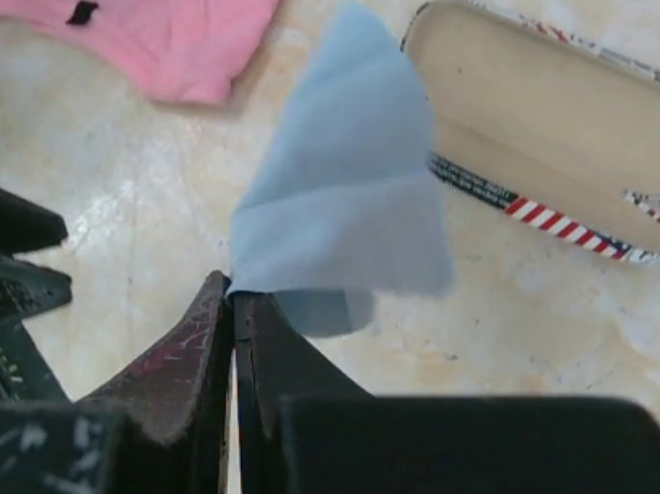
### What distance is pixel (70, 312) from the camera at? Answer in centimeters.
Roughly 37.0 cm from the viewpoint.

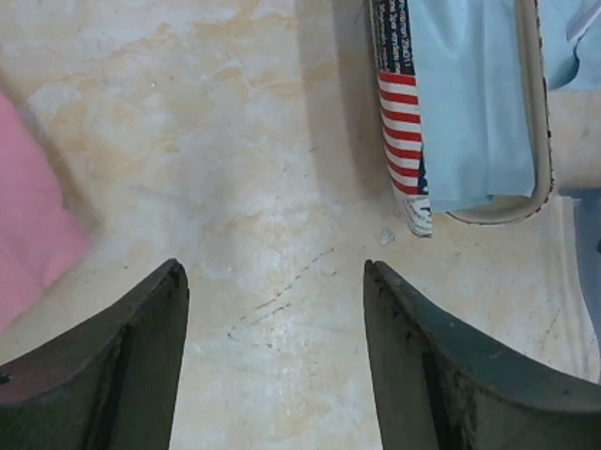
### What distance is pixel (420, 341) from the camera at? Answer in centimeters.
Roughly 9.4 cm from the viewpoint.

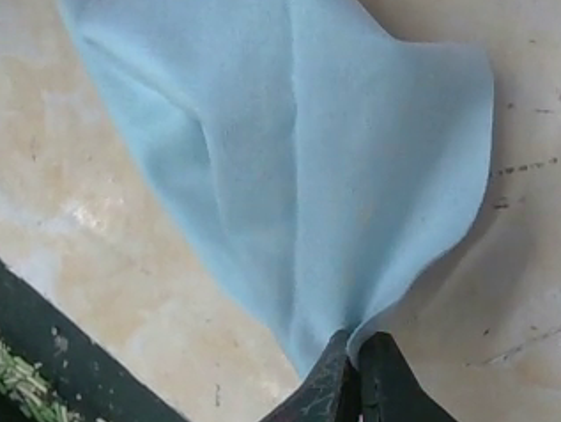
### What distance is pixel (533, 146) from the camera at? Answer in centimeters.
Roughly 15.0 cm from the viewpoint.

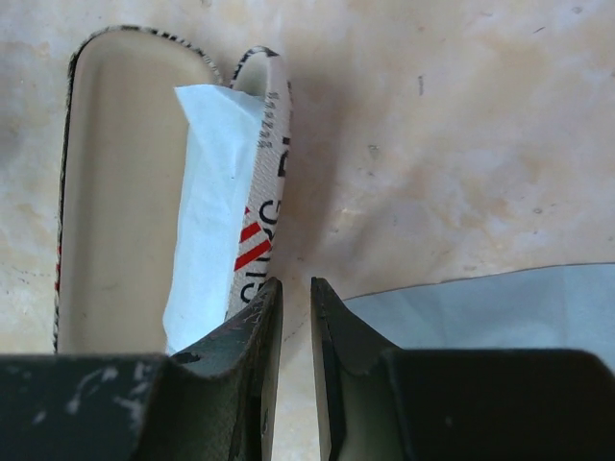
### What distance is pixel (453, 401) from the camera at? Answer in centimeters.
Roughly 3.2 cm from the viewpoint.

